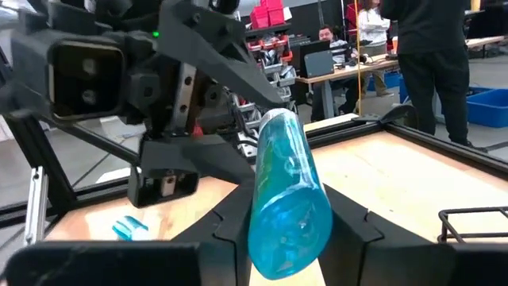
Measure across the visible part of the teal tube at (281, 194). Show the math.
Actual size ≈ 2.3 cm
Opposite edges: (254, 191), (328, 199)
Size in pixels = √((328 − 254)² + (199 − 191)²) = 74 px
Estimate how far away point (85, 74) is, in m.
0.146
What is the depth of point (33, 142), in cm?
48.0
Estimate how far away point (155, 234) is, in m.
0.403
